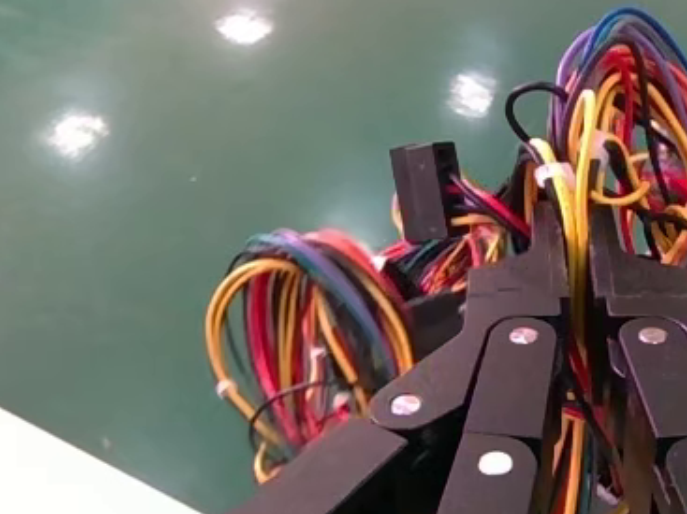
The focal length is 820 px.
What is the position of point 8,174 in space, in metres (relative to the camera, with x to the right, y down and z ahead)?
(-0.699, -0.181, 1.929)

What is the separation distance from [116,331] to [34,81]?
33.79 inches

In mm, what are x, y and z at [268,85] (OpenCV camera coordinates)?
(-184, -449, 2191)

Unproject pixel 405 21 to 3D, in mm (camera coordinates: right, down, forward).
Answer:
(192, -722, 2487)

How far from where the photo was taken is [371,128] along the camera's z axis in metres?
2.08

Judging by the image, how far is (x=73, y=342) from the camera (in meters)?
1.61

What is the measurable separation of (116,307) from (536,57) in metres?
1.42

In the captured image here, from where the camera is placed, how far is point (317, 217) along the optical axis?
1838mm

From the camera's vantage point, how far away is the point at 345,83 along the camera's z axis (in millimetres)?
2219

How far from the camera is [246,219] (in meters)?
1.83

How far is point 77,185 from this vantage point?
1904mm

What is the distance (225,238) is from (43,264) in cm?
33.9

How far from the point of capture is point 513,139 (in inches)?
81.70

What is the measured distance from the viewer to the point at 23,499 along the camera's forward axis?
0.66 meters

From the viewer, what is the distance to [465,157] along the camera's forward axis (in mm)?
2011

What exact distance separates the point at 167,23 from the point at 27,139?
0.58m

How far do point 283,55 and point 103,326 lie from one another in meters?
0.99
